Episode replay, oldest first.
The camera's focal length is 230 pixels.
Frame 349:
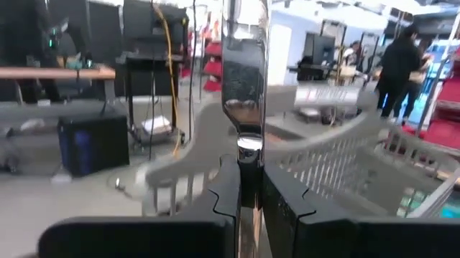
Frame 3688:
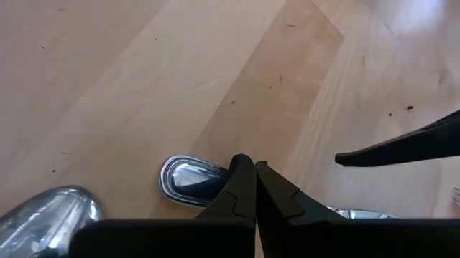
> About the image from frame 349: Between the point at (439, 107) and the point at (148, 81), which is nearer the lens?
point at (439, 107)
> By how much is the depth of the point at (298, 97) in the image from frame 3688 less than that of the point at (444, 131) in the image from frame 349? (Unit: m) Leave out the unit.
1.64
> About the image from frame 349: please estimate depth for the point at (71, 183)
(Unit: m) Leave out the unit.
1.81
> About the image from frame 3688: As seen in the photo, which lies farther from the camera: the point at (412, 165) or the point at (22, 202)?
point at (412, 165)
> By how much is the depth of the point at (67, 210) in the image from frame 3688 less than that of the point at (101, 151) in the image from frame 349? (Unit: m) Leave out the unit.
1.88
